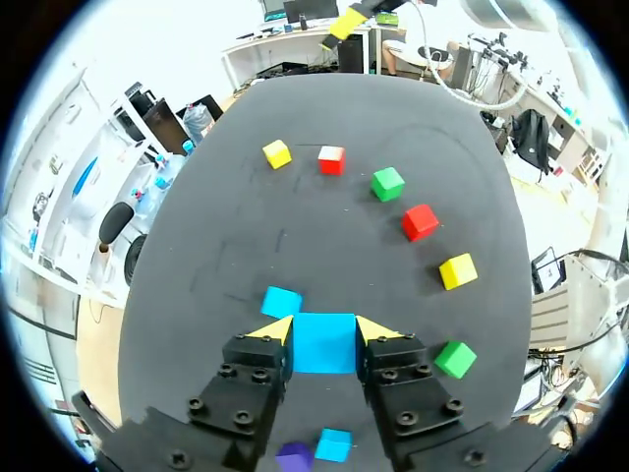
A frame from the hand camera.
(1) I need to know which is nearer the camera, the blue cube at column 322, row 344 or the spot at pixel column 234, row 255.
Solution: The closer one is the blue cube at column 322, row 344.
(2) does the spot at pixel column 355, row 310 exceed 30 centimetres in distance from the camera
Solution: No
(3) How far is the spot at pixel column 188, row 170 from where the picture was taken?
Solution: I'd say 35.9 centimetres.
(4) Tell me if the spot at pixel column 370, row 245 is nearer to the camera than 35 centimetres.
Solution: Yes
